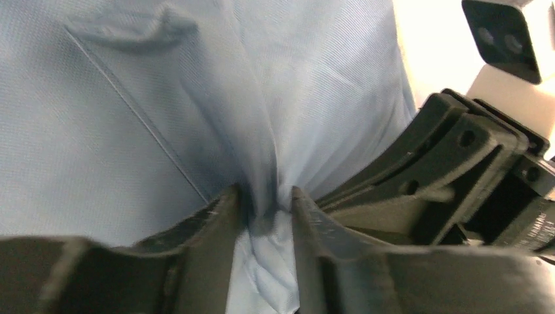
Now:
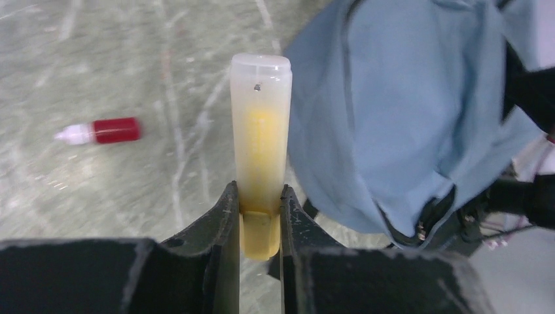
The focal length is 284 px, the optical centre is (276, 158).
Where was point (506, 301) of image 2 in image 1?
out of view
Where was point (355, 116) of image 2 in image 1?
out of view
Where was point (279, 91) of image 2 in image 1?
moved
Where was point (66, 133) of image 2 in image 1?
out of view
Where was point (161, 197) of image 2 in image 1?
out of view
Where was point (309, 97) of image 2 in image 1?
out of view
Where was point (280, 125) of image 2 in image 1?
moved
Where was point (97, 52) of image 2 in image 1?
out of view
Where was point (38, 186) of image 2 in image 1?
out of view
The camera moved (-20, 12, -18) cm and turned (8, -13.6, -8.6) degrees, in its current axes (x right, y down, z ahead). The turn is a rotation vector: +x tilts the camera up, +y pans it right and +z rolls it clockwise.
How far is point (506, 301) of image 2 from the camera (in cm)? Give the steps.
Match in image 1: out of view, so can't triangulate
Depth by eye ≈ 58.0 cm
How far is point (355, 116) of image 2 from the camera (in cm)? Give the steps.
Match in image 1: out of view, so can't triangulate
Depth by eye ≈ 25.1 cm
